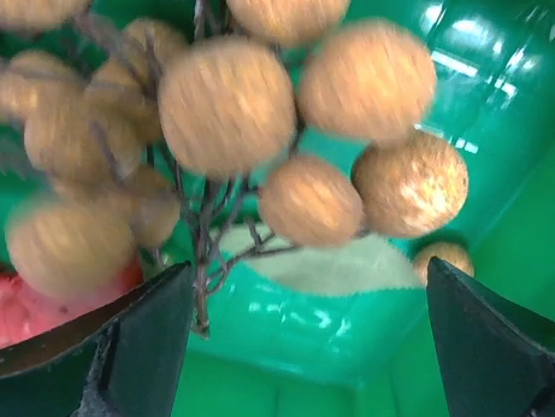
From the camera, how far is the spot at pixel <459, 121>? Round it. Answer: I'd say 16 cm.
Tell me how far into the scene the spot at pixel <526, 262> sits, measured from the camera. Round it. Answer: Around 16 cm.
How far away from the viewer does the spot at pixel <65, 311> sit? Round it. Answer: Close to 13 cm.
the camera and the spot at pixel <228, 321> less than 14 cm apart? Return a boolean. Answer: false
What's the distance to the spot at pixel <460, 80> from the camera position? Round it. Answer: Roughly 15 cm.
